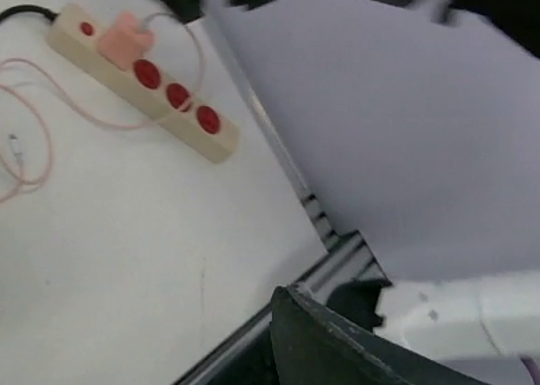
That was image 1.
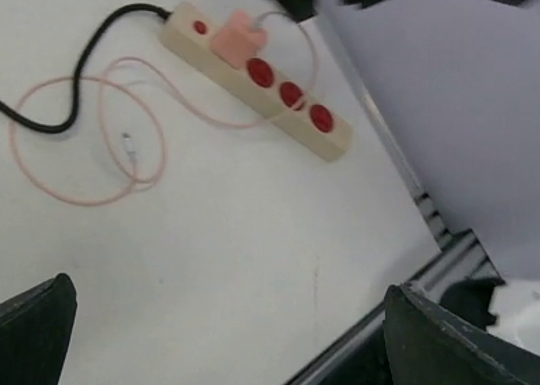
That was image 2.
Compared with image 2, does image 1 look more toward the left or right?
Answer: Right.
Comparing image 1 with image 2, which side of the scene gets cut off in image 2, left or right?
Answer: Right.
